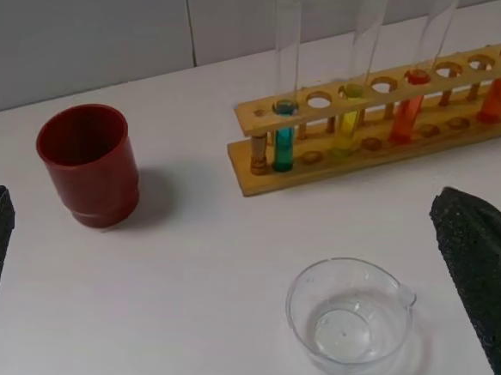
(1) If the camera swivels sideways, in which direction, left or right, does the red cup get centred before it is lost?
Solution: left
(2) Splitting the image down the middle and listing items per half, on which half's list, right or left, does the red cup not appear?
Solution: right
